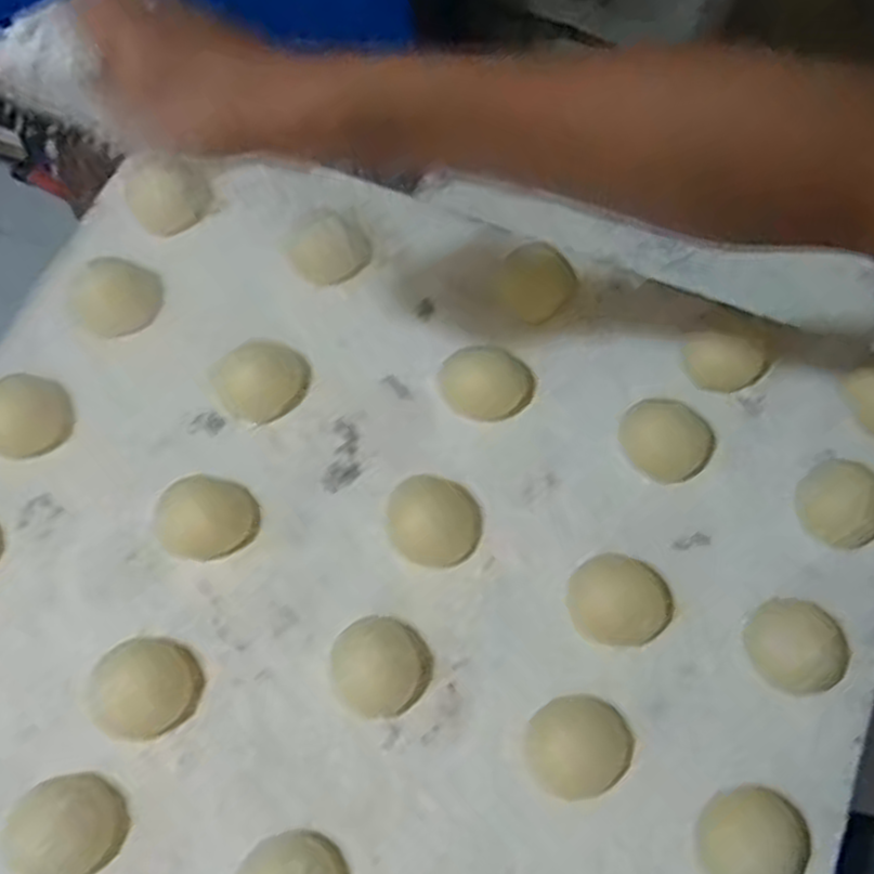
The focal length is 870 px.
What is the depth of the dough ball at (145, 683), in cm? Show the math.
Endpoints: (87, 687), (203, 687)
Actual size ≈ 6.2 cm
Size in pixels = 203 - 87 = 116 px
Distance from the camera = focal length * actual size / size in pixels = 870 * 6.2 / 116 = 46.5 cm
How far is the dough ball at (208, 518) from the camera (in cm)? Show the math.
Endpoints: (154, 519), (261, 519)
Actual size ≈ 6.2 cm
Size in pixels = 261 - 154 = 107 px
Distance from the camera = focal length * actual size / size in pixels = 870 * 6.2 / 107 = 50.4 cm
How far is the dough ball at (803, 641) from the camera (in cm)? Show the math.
Endpoints: (745, 648), (849, 648)
Actual size ≈ 5.8 cm
Size in pixels = 849 - 745 = 104 px
Distance from the camera = focal length * actual size / size in pixels = 870 * 5.8 / 104 = 48.5 cm
